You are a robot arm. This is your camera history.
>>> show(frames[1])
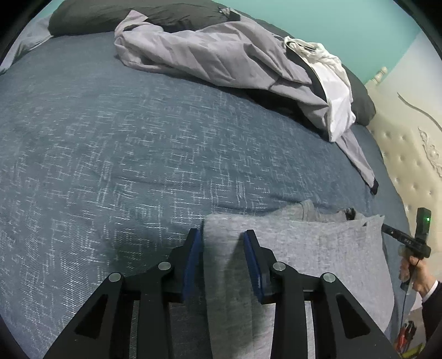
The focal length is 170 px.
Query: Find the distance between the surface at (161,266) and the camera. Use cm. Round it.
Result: Roughly 7 centimetres.
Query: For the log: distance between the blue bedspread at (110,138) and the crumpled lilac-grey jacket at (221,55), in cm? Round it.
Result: Roughly 19 centimetres.
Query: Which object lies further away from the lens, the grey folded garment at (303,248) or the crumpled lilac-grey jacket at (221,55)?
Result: The crumpled lilac-grey jacket.
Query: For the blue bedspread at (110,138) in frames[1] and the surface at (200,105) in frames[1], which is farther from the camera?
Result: The surface at (200,105) in frames[1].
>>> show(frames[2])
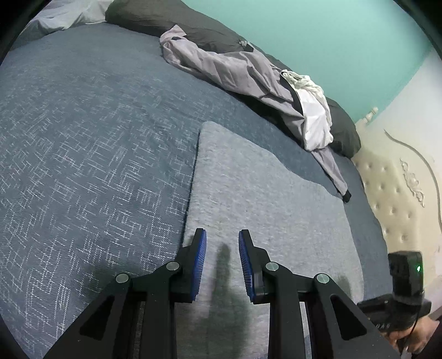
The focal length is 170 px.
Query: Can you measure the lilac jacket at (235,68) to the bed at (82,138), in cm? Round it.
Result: Roughly 36 centimetres.
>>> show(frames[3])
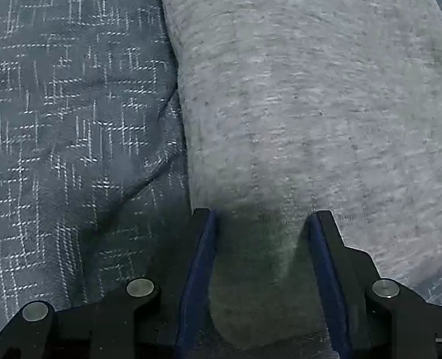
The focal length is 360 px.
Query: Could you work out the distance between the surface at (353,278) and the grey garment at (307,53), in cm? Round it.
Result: Roughly 9 centimetres.
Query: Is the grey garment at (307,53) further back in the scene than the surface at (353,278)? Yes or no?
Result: Yes.
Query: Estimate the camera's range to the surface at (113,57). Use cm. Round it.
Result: Roughly 14 centimetres.
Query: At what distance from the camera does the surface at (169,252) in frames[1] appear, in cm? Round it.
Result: Roughly 12 centimetres.
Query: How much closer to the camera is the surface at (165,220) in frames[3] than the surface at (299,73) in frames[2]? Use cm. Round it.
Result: 67 centimetres.
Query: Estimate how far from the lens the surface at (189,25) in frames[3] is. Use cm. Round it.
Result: Roughly 13 centimetres.
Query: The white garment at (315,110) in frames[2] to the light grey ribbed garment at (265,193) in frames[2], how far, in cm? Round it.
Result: Roughly 42 centimetres.
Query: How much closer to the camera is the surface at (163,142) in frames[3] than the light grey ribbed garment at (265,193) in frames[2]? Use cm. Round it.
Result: 6 centimetres.
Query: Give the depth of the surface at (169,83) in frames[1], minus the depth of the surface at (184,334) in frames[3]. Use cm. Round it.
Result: 15 centimetres.
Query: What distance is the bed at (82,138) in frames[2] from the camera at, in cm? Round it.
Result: Roughly 12 centimetres.
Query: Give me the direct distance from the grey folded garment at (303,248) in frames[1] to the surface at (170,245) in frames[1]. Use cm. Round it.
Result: Roughly 12 centimetres.
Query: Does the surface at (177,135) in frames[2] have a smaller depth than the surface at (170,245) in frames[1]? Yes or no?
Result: No.
